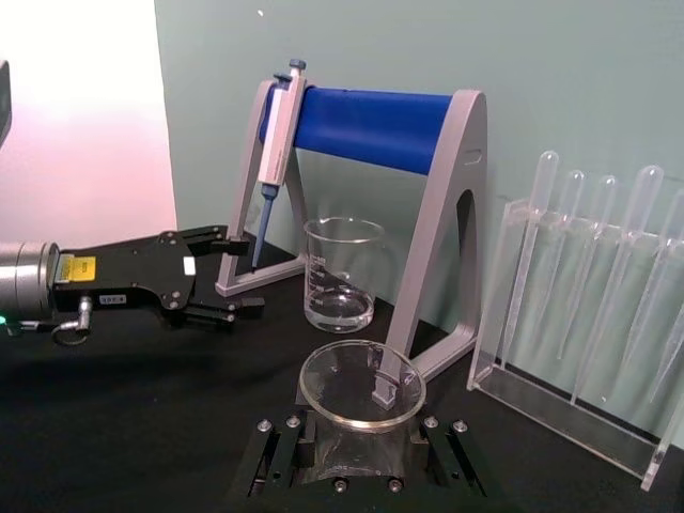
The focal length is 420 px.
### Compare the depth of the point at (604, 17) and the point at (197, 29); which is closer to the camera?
the point at (604, 17)

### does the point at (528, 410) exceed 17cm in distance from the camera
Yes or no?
yes

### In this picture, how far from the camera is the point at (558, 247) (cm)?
39.6cm

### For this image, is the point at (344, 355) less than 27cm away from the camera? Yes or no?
yes

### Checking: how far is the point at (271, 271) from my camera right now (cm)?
62.4cm

